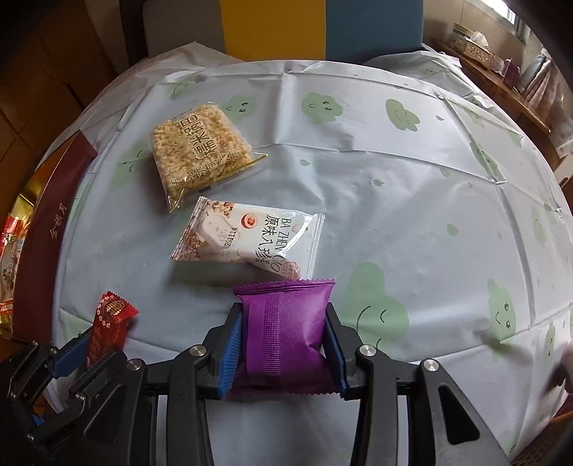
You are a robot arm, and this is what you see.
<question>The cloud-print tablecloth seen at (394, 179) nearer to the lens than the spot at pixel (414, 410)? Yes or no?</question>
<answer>no</answer>
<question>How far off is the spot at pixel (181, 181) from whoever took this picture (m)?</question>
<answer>approximately 0.139 m</answer>
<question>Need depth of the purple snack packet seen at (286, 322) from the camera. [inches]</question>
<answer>approximately 3.6 in</answer>
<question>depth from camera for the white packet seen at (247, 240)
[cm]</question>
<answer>approximately 12.3 cm</answer>
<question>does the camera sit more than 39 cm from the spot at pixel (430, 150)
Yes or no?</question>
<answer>no</answer>
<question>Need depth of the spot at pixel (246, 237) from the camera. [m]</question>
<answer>approximately 0.124 m</answer>
